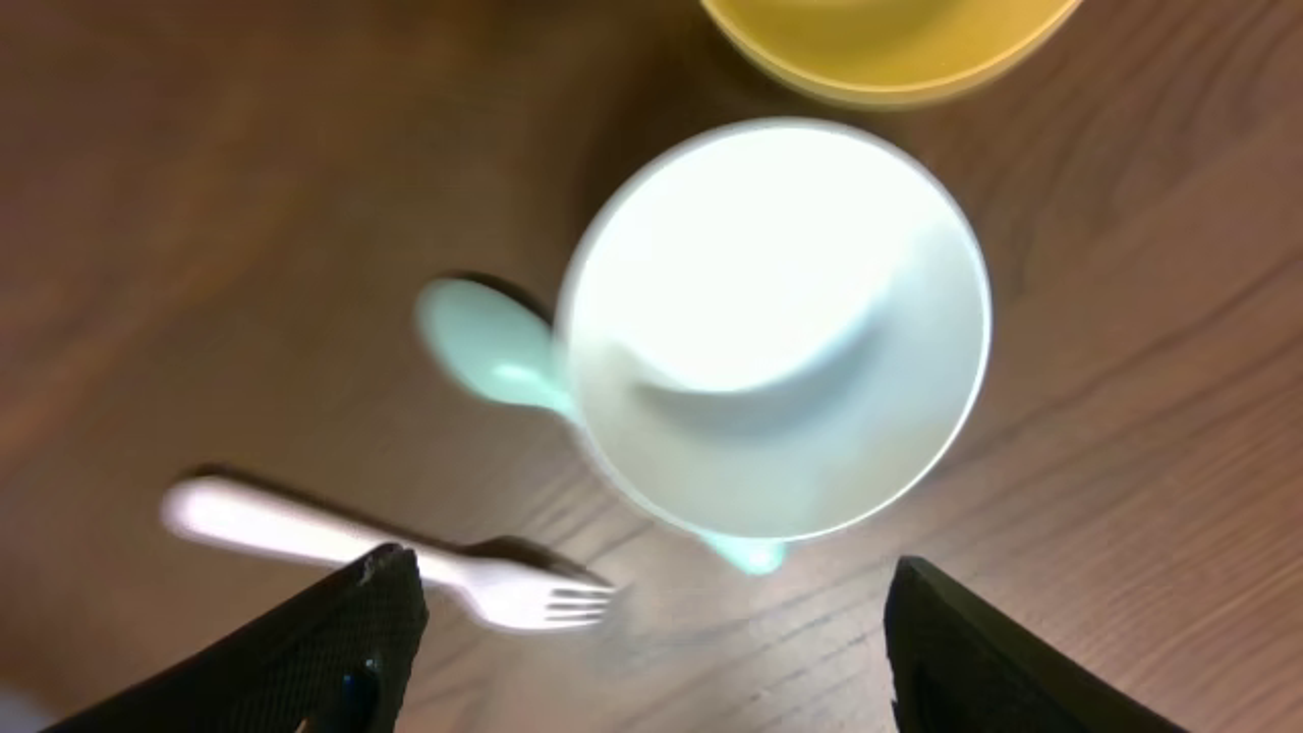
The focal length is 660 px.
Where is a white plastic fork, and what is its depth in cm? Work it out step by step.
Location: (229, 516)
Edge pixels: (167, 496), (600, 620)
Size in the image = √((600 - 167)² + (620 - 496)²) = 450 px
True size ≈ 16.3 cm
Depth = focal length · true size / size in the image = 660 · 16.3 / 450 = 23.9 cm
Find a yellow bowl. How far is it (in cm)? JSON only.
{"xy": [862, 51], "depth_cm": 19.5}
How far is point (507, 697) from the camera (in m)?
0.266
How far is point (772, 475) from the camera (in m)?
0.215
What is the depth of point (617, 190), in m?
0.210
